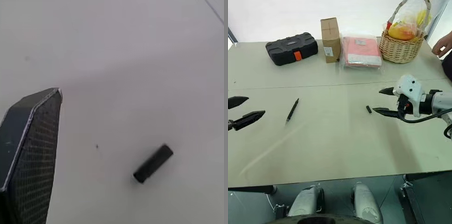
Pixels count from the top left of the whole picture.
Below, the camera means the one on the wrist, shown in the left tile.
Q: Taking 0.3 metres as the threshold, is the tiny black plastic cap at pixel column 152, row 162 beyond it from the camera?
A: No
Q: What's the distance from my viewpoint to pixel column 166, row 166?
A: 20.1 centimetres
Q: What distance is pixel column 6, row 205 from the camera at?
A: 6.0 centimetres
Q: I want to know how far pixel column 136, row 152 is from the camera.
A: 20.2 centimetres
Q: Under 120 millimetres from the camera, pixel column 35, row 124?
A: Yes
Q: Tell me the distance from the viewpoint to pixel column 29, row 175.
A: 6.9 centimetres
